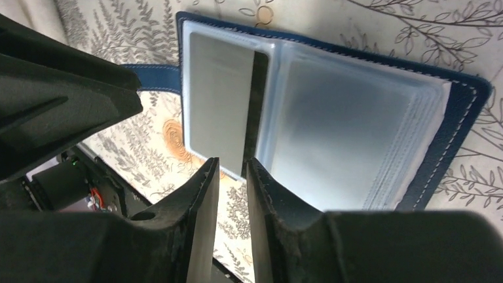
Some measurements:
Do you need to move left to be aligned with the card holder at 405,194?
No.
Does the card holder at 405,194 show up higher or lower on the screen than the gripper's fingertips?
Lower.
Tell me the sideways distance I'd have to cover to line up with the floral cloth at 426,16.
Right 7.2 cm.
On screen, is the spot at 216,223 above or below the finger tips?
Below.
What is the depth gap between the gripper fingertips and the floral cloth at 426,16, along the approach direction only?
1.7 cm.
